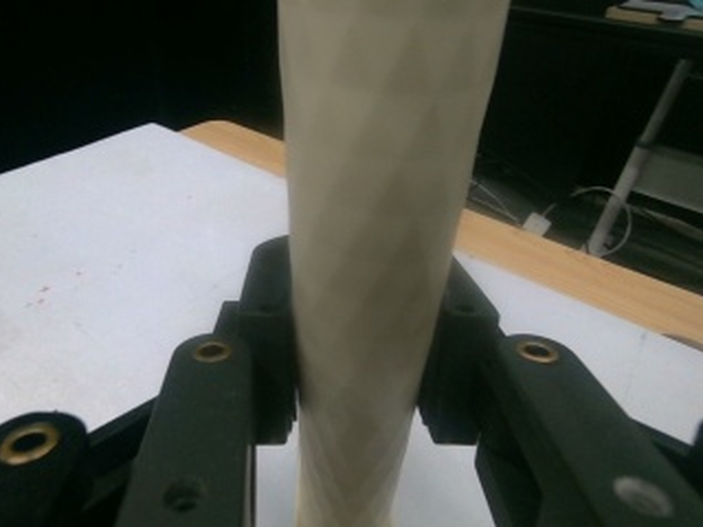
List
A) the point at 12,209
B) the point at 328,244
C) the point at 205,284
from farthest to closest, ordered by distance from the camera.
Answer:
the point at 12,209
the point at 205,284
the point at 328,244

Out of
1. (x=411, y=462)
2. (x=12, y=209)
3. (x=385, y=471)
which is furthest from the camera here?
(x=12, y=209)

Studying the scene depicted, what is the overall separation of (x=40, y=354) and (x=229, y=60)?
1.19 metres

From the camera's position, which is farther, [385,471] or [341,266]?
[385,471]

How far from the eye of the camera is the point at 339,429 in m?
0.08

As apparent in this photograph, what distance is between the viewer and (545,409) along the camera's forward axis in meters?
0.06

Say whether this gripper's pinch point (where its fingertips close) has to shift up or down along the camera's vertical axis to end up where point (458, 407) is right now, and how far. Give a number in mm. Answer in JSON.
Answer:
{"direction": "down", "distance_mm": 18}

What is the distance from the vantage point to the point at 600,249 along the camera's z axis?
155.0 cm

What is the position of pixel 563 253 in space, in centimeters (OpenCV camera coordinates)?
(17.8, -0.8, 42.2)

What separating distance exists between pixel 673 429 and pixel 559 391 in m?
0.25

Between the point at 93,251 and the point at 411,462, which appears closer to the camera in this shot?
the point at 411,462

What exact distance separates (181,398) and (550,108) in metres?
1.81

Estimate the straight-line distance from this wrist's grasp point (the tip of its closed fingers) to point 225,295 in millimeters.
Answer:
217

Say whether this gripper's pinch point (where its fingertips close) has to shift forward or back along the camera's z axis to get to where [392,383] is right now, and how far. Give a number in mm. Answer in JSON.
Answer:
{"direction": "back", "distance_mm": 37}

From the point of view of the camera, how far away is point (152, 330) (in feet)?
0.92

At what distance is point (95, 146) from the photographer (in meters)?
0.48

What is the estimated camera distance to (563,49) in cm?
155.8

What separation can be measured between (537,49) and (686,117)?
0.52m

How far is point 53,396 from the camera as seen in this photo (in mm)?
237

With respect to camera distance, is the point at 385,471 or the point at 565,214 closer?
the point at 385,471

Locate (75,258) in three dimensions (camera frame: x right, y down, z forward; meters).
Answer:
(-0.200, -0.004, 0.330)

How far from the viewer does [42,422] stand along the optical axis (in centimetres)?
5.7

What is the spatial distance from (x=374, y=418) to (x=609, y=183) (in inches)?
67.04

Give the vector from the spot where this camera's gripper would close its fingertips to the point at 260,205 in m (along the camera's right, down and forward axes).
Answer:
(-0.078, -0.057, 0.297)

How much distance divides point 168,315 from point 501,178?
1.79 m

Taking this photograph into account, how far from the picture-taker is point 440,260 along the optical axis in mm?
66

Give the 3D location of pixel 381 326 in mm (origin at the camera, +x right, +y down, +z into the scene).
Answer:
(4, 9, 68)
